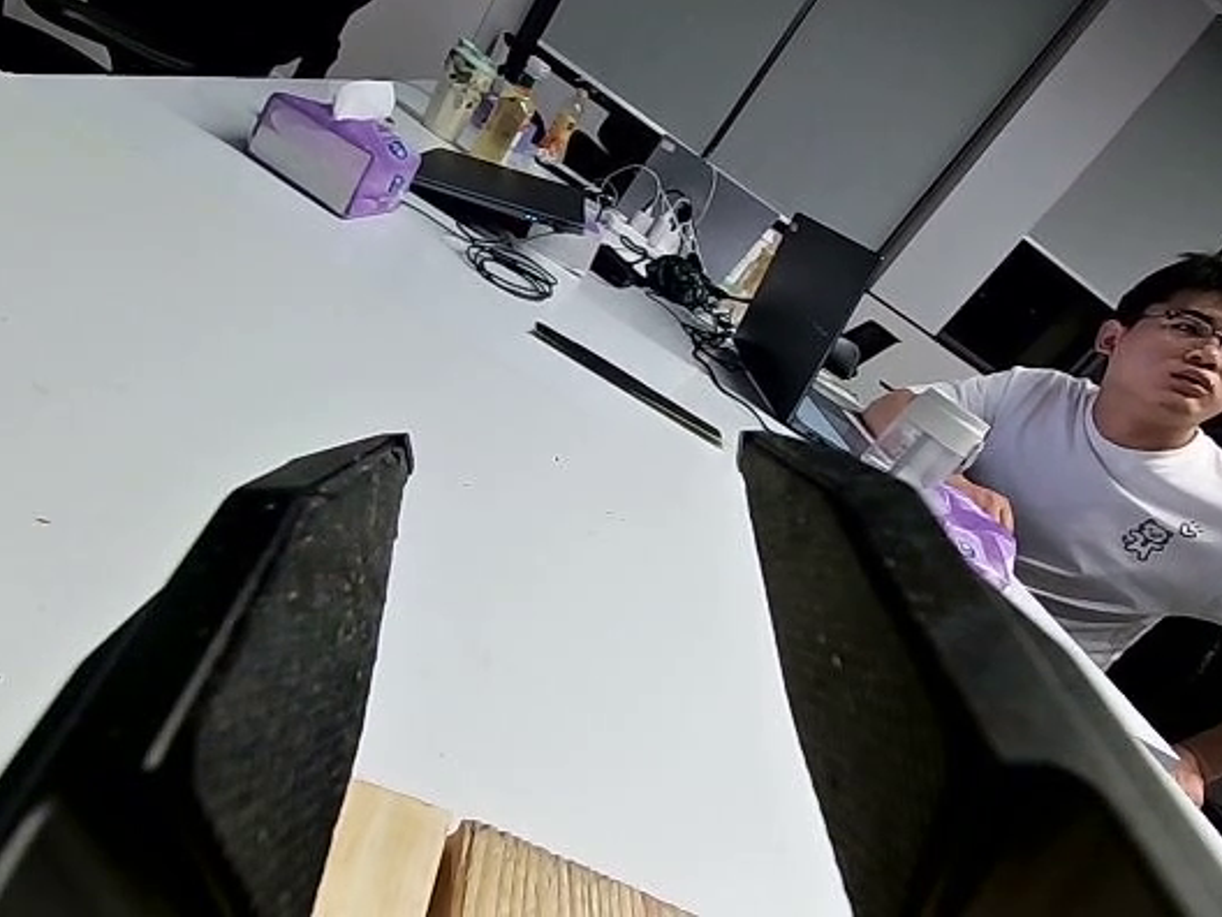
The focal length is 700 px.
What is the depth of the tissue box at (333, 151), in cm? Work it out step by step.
Real size ≈ 6.4 cm
Edges: (311, 196), (348, 121)
Apparent size = √((348 − 311)² + (196 − 121)²) = 84 px
Depth = focal length × real size ÷ apparent size = 700 × 6.4 ÷ 84 = 53.3 cm
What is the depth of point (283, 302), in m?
0.395
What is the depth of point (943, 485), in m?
0.771
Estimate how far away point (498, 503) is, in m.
0.354
